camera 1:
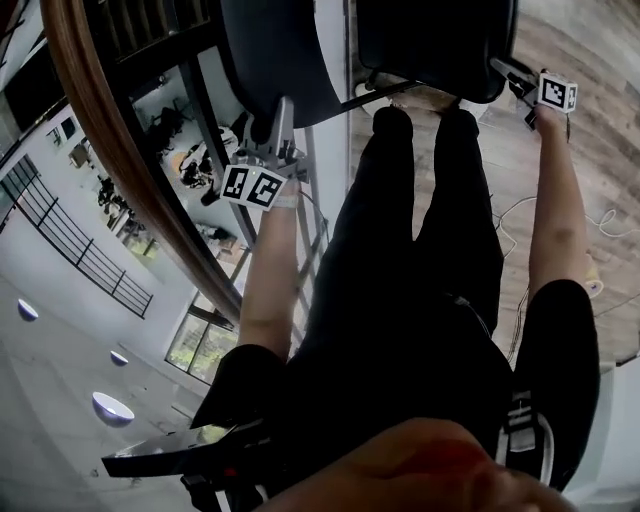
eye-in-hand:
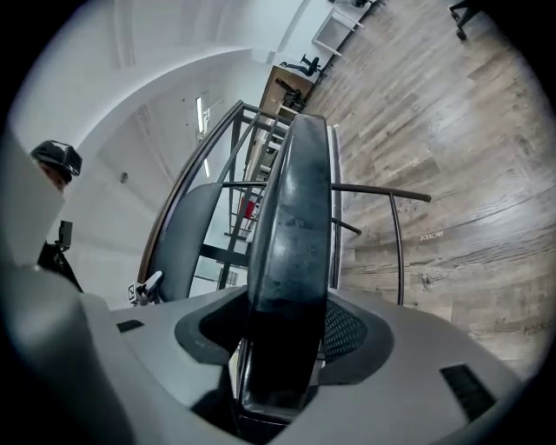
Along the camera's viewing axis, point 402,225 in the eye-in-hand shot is 0.42 m out.
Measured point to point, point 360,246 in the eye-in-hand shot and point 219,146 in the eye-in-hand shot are 6.86 m apart.
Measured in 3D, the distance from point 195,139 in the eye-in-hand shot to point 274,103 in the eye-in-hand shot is 3.12 m.
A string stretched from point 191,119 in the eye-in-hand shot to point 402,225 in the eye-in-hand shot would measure 5.45 m.
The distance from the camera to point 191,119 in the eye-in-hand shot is 3.08 m.
